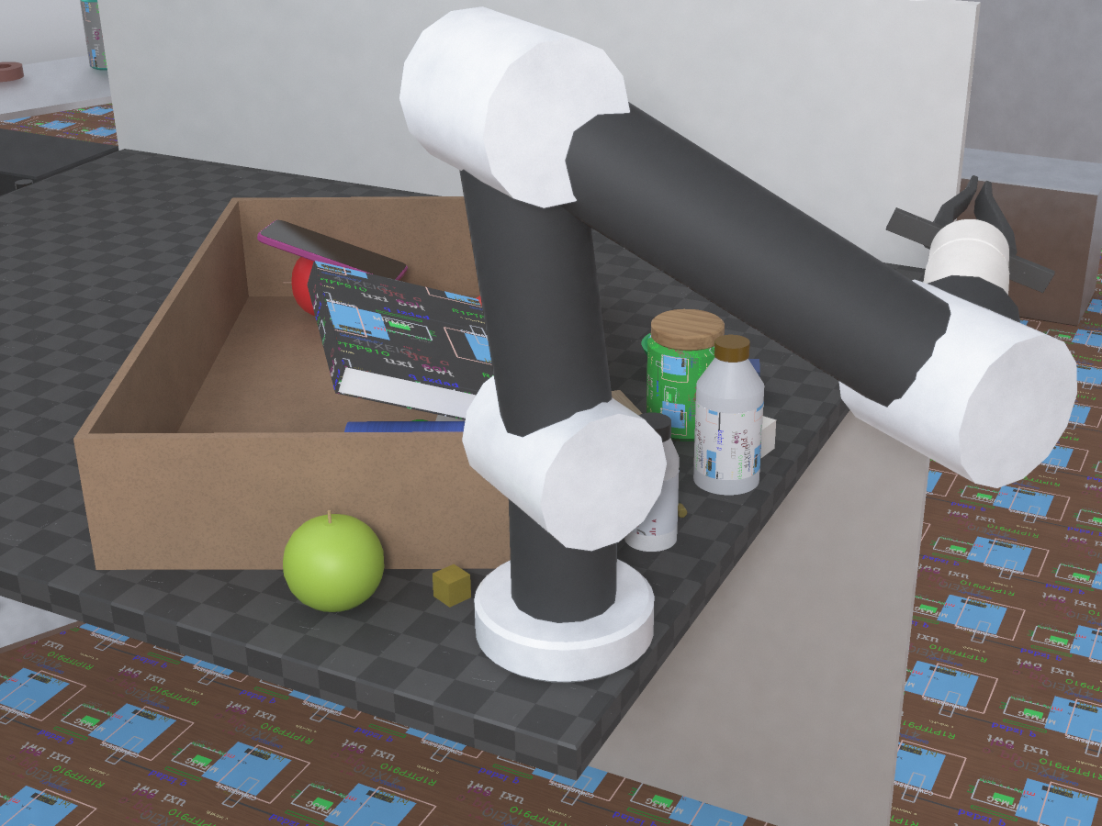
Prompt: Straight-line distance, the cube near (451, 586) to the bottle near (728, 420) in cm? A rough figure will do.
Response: ~29cm

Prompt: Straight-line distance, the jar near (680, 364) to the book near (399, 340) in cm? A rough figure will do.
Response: ~26cm

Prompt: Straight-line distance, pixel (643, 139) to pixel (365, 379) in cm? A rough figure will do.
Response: ~39cm

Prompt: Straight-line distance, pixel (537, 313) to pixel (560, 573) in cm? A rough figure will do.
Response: ~20cm

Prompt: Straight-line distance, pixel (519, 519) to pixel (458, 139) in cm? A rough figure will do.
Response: ~29cm

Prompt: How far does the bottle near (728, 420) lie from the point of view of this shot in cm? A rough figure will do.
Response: ~129cm

